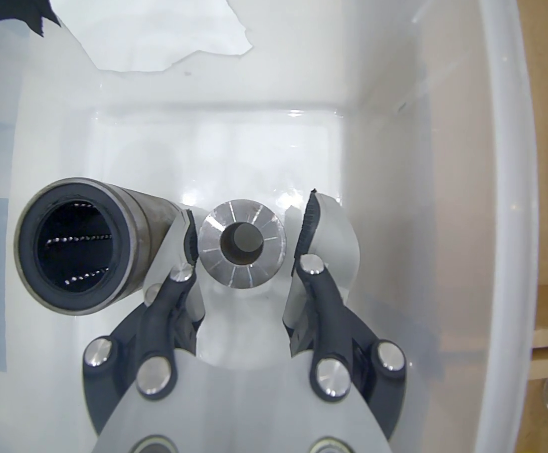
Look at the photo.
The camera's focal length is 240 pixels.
depth of the larger steel linear bearing near (x=78, y=246)
(A) 1.0 cm
(B) 9.5 cm
(C) 2.1 cm
(D) 4.5 cm
Answer: B
depth of the small silver metal bushing near (x=242, y=256)
(A) 10.6 cm
(B) 5.1 cm
Answer: A
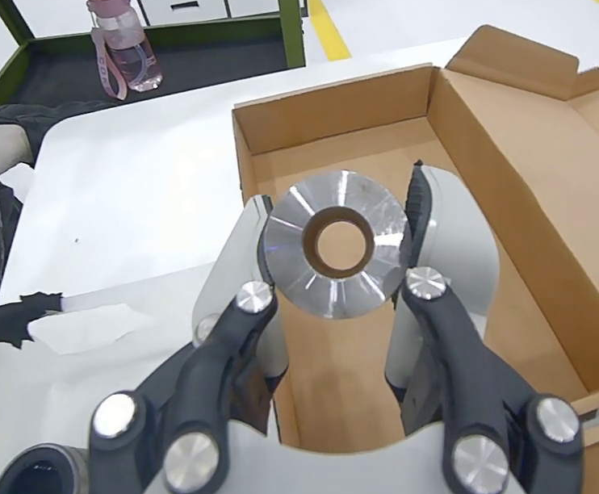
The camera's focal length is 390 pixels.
depth of the box floor near (x=352, y=370)
(A) 9.8 cm
(B) 29.4 cm
(C) 17.0 cm
Answer: B
depth of pixel (x=184, y=206)
(A) 78.9 cm
(B) 40.6 cm
Answer: B
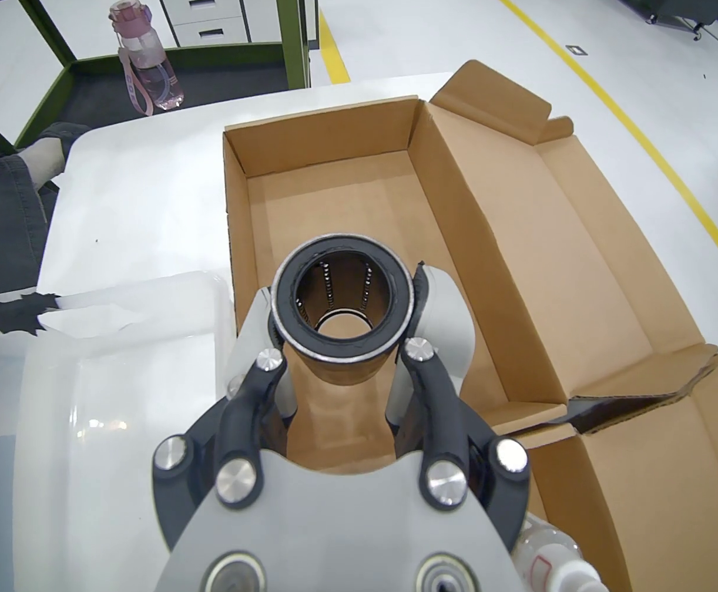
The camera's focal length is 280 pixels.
depth of pixel (x=218, y=4)
(A) 41.0 cm
(B) 117.3 cm
(C) 82.6 cm
(D) 58.2 cm
Answer: B
depth of the white bottle near (x=552, y=553)
(A) 12.0 cm
(B) 4.4 cm
(C) 7.2 cm
Answer: A
